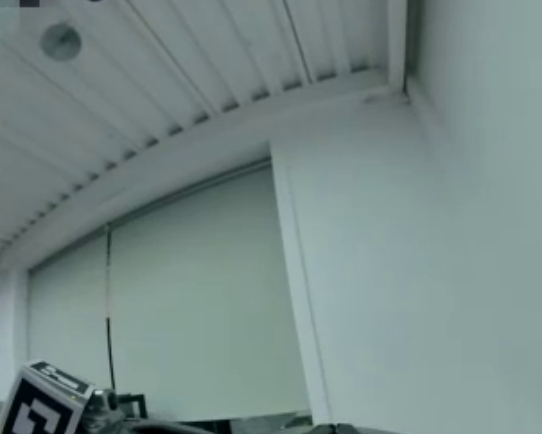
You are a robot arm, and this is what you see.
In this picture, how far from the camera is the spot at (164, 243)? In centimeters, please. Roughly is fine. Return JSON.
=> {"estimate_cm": 224}
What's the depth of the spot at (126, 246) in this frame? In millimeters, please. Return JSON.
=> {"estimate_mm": 2431}
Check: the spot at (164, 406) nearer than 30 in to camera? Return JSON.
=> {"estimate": false}
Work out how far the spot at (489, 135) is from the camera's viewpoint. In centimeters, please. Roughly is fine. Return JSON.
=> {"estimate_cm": 90}
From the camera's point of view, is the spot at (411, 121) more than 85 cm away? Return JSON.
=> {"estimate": true}
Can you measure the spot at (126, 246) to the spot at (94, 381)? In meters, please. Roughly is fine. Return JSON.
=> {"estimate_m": 1.25}
